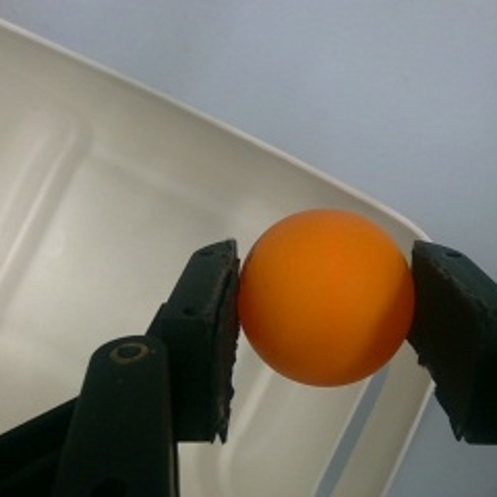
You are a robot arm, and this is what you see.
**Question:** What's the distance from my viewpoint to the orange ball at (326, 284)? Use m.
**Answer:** 0.080 m

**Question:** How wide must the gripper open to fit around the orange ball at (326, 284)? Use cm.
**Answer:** 3.5 cm

